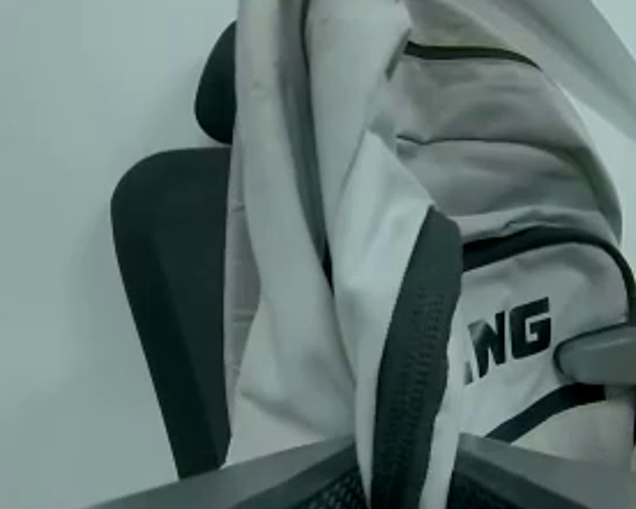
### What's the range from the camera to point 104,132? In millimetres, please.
Looks like 360 millimetres.

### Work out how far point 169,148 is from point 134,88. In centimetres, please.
approx 7.9 centimetres

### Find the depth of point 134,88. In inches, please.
It's roughly 14.4 inches from the lens.

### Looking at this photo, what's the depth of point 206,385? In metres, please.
It's roughly 0.374 metres from the lens.

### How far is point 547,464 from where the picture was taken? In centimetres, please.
It's 6.6 centimetres away.

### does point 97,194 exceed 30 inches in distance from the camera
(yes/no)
No.

